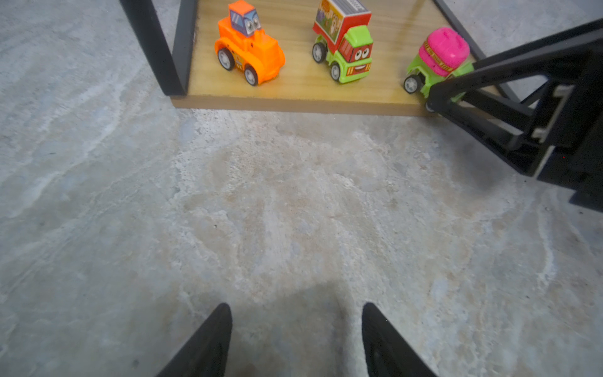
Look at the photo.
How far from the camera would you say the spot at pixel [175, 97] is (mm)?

139 mm

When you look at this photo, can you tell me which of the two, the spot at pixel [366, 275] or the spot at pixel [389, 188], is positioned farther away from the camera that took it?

The spot at pixel [389, 188]

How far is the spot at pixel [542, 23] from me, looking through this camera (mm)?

318 mm

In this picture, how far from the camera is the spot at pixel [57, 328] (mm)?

90 mm

